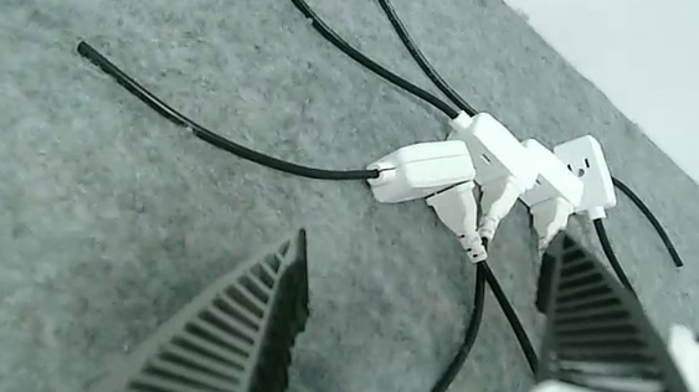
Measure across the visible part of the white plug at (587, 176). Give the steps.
True size ≈ 5.5 cm
Endpoints: (573, 140), (603, 216)
Size in the image = √((603 − 573)² + (216 − 140)²) = 82 px
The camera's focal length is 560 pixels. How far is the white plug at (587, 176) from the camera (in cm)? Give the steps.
Depth = focal length × true size ÷ size in the image = 560 × 5.5 ÷ 82 = 37.6 cm
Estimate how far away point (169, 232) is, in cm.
19.0
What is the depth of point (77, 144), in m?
0.182
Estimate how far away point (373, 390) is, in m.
0.216
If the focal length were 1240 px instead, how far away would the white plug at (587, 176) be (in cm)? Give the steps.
Depth = focal length × true size ÷ size in the image = 1240 × 5.5 ÷ 82 = 83.2 cm
